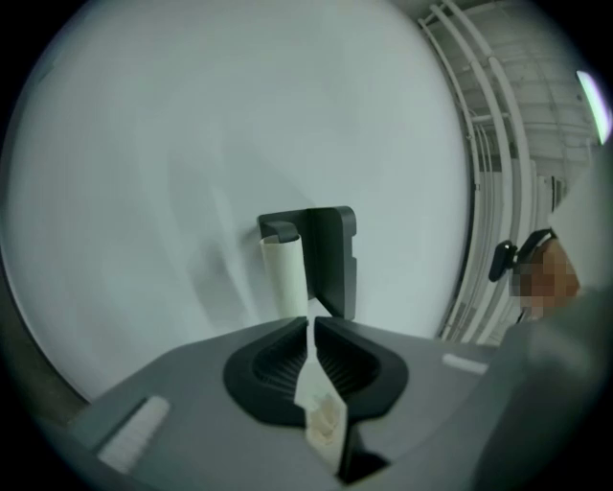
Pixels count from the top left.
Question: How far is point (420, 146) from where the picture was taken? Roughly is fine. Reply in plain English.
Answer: The depth of point (420, 146) is 0.28 meters.

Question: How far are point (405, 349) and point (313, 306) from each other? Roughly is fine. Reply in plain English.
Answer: Measured in 3D, the distance from point (405, 349) to point (313, 306) is 0.21 meters.

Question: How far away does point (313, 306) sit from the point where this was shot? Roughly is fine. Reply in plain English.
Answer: From the lens, point (313, 306) is about 0.25 meters away.

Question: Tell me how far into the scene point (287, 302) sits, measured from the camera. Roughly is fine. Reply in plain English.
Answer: Along the camera's viewing axis, point (287, 302) is 0.14 meters out.

